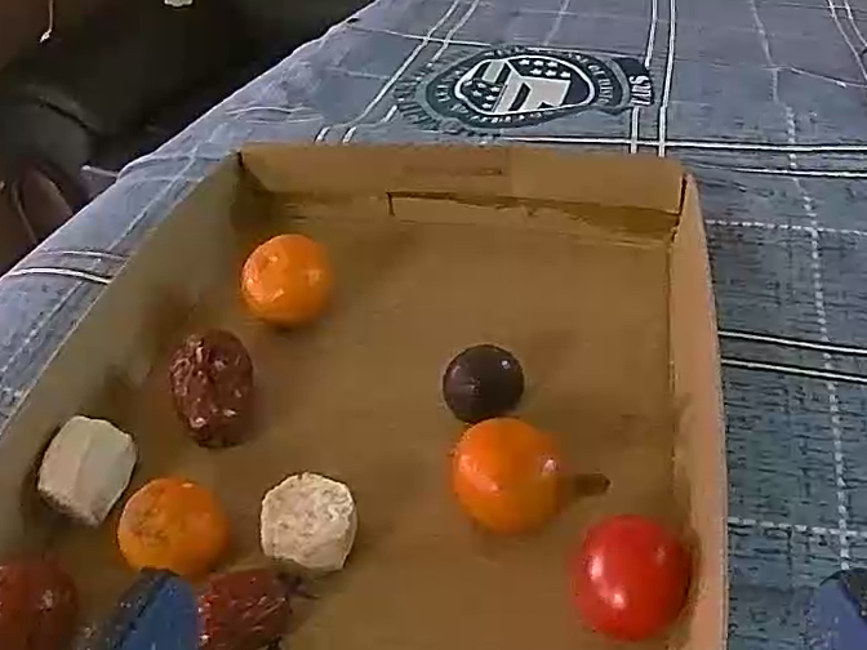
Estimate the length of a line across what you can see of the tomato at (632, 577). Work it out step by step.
Physical span ≈ 3.2 cm
Edge pixels: (632, 515), (632, 639)
Apparent span = 639 - 515 = 124 px
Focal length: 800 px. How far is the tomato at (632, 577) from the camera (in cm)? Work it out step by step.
Depth = focal length * physical span / apparent span = 800 * 3.2 / 124 = 20.6 cm
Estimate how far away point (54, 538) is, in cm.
22.2
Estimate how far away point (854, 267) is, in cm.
32.4
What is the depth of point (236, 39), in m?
1.488
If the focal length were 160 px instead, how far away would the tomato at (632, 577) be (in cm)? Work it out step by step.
Depth = focal length * physical span / apparent span = 160 * 3.2 / 124 = 4.1 cm
